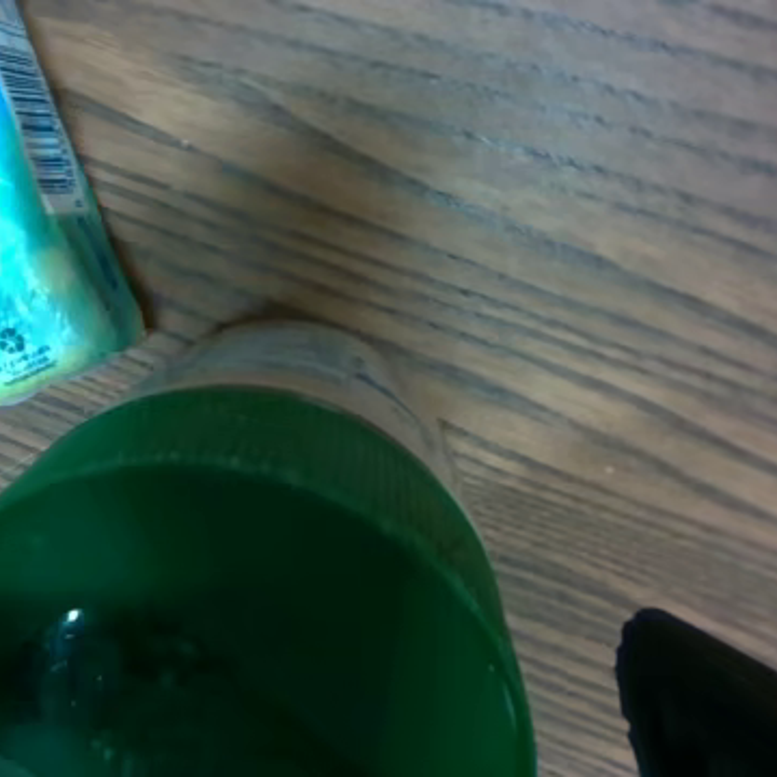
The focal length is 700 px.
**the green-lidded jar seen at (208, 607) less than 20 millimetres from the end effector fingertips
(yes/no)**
No

